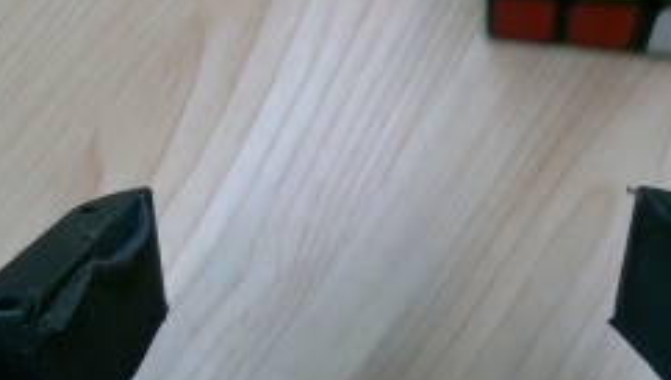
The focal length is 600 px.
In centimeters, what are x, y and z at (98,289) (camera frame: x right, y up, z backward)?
(-3.2, -1.4, -8.1)

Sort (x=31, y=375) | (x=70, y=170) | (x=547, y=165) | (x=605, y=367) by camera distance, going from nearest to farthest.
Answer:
(x=31, y=375), (x=605, y=367), (x=547, y=165), (x=70, y=170)

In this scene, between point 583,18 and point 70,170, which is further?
point 70,170

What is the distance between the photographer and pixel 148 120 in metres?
0.18

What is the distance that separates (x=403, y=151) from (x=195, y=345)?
7.2cm

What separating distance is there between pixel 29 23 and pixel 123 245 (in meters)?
0.15

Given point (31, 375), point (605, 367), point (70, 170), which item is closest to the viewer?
point (31, 375)

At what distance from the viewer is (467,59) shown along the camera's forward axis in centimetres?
16.5

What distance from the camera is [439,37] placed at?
170 mm

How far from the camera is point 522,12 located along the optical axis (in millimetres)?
155

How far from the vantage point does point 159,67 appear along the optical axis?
18.8cm

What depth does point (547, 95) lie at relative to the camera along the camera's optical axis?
15.6 centimetres

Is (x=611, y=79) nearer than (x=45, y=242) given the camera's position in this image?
No

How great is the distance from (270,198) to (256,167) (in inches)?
0.41

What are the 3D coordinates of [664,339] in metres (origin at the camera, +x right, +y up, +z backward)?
(0.051, -0.023, -0.090)

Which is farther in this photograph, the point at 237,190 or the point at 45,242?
the point at 237,190

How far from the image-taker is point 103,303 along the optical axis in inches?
3.25

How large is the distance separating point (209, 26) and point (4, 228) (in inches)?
3.34

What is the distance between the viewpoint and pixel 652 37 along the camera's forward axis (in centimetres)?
14.8

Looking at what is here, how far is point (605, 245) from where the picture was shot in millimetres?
136

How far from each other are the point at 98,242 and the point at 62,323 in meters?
0.02

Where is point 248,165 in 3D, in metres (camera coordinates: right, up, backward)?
(-0.024, 0.007, -0.166)
